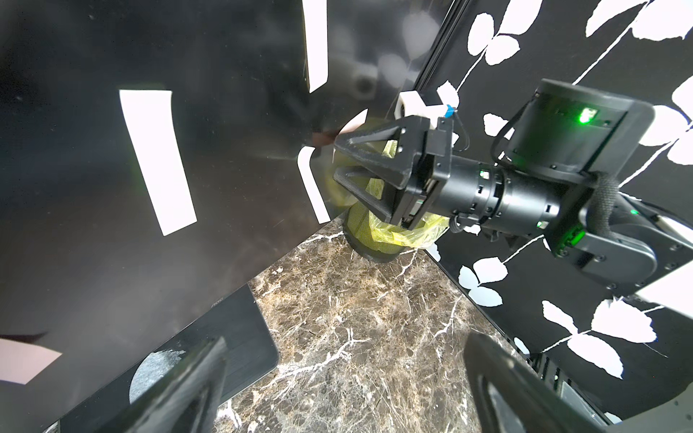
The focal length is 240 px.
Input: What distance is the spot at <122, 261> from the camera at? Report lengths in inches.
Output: approx. 5.8 in
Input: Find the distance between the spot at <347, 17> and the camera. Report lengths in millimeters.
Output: approx. 178 mm
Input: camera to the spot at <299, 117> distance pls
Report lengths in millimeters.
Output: approx. 199 mm
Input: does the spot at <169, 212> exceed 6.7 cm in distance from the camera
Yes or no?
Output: yes
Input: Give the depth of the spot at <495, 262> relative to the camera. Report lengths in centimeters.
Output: approx. 70.6 cm
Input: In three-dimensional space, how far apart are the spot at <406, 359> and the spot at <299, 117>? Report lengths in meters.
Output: approx. 0.508 m
